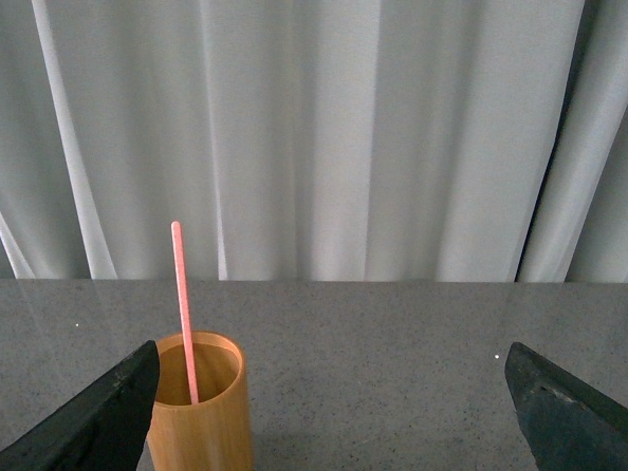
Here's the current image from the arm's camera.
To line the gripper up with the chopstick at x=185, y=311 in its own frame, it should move 3.6 inches to the left and 5.3 inches down.
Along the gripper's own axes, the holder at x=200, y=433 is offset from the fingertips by 2.8 inches to the left, 7.0 inches down and 4.5 inches forward.
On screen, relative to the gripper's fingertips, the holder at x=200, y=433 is lower.
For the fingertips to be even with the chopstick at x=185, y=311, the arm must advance 7.6 inches.
